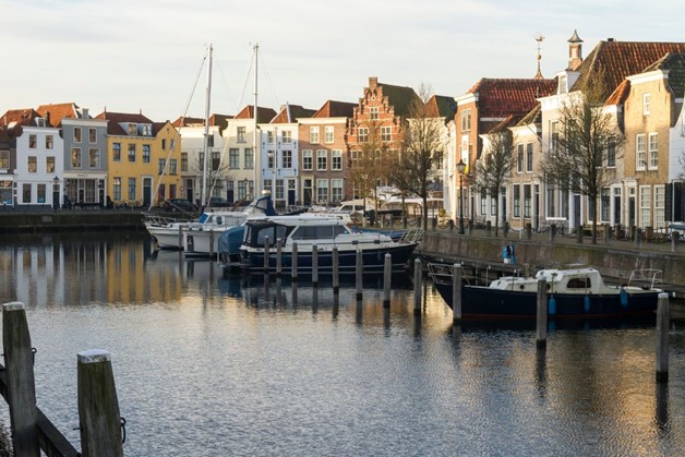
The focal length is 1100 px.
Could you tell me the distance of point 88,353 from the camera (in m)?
12.0

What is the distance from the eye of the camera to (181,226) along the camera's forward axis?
7574 centimetres

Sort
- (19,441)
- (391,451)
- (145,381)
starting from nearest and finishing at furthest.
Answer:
(19,441) < (391,451) < (145,381)

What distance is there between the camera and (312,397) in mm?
24761

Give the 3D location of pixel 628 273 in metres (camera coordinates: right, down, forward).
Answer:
(10.46, 1.63, 40.17)

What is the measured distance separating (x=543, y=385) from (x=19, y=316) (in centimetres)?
1406

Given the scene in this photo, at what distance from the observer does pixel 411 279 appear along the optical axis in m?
53.2

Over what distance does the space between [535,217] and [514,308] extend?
31.9 meters

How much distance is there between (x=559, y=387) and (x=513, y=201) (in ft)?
152

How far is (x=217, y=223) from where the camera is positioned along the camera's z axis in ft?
234

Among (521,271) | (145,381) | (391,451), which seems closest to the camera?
(391,451)

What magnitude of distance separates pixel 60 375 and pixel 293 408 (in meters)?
6.80

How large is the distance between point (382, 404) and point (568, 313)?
1335 centimetres

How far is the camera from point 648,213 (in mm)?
54735

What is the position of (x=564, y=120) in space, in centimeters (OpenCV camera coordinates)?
(1106, -538, 5480)

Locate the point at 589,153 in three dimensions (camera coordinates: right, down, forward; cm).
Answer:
(1103, -336, 4908)

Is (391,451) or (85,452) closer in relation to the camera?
(85,452)

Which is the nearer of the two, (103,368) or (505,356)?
(103,368)

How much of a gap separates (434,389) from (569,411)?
140 inches

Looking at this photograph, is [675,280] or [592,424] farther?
[675,280]

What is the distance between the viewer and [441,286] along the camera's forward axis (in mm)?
37314

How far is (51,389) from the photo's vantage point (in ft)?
82.8

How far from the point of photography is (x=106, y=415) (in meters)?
12.1
